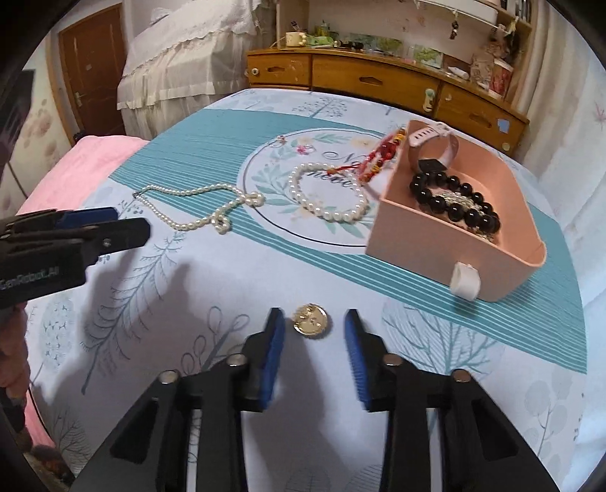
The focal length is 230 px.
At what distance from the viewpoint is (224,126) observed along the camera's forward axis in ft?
0.89

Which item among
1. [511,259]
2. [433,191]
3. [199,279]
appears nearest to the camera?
[511,259]

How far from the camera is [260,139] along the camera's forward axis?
24.0 centimetres

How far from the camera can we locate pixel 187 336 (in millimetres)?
113

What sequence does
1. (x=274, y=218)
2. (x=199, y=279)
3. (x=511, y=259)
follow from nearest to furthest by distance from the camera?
(x=511, y=259), (x=199, y=279), (x=274, y=218)

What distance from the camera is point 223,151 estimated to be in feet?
0.74

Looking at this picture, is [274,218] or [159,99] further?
[159,99]

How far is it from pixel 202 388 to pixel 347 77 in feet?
3.13

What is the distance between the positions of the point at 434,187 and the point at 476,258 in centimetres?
11.4

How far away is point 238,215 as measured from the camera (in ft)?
0.54

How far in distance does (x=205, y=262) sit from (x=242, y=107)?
319mm

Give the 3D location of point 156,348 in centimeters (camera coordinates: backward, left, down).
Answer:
(-10.6, 9.2, 5.2)

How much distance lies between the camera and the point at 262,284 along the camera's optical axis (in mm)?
133

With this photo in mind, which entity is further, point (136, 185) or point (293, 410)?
point (136, 185)

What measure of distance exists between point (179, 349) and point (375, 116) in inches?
14.55

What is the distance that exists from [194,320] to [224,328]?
0.02 m

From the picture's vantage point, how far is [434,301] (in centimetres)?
12.8

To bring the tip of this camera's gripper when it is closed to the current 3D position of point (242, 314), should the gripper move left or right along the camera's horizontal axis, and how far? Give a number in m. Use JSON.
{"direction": "left", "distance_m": 0.040}

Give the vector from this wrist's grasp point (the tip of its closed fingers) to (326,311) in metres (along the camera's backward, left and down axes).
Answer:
(0.005, -0.006, -0.009)

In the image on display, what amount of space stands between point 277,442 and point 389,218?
12.5cm

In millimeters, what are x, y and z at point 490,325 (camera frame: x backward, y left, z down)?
(-116, -118, 43)

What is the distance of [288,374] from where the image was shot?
10.5 cm

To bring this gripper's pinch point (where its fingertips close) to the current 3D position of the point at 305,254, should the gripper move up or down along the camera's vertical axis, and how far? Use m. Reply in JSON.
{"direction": "up", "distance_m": 0.040}

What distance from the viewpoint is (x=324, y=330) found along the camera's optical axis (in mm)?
118

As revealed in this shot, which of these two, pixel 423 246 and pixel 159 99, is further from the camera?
pixel 159 99

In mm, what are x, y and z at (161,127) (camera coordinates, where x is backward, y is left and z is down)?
(-1129, 1019, -893)

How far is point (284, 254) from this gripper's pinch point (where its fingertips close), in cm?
4.7
